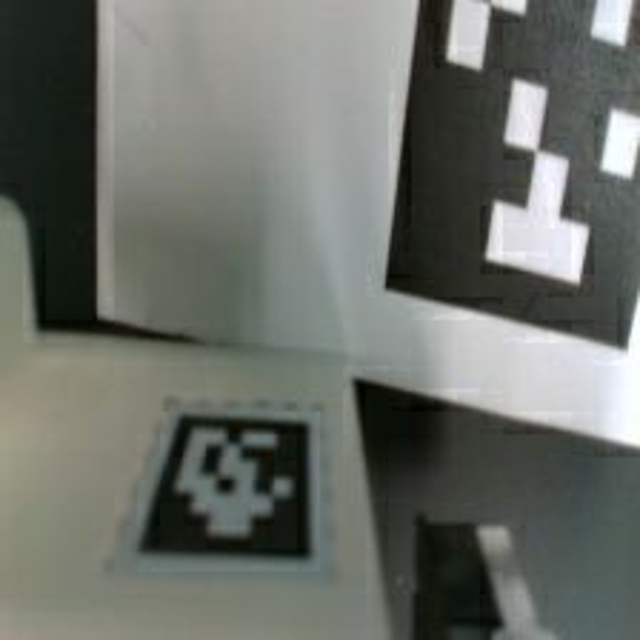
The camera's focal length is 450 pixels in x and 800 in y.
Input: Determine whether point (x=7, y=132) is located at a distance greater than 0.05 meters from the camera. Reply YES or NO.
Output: YES.
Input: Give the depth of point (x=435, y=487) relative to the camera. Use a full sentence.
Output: From where the picture was taken, point (x=435, y=487) is about 9.3 centimeters away.
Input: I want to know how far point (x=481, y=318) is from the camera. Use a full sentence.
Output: The camera sees point (x=481, y=318) at a depth of 8.7 centimeters.
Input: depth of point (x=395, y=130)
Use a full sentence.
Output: Point (x=395, y=130) lies at roughly 8.0 centimeters from the camera.
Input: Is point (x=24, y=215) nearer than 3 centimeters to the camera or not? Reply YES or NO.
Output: NO.
